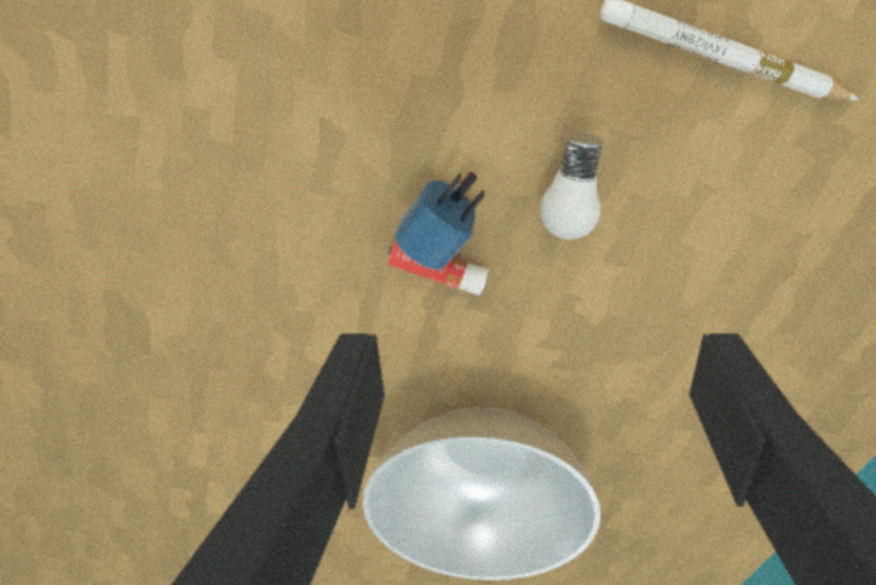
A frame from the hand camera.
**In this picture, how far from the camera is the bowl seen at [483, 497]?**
35.3cm

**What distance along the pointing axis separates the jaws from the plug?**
9.3cm

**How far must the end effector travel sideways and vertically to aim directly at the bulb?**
right by 2.3cm, then up by 0.4cm

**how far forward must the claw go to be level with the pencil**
11.4cm

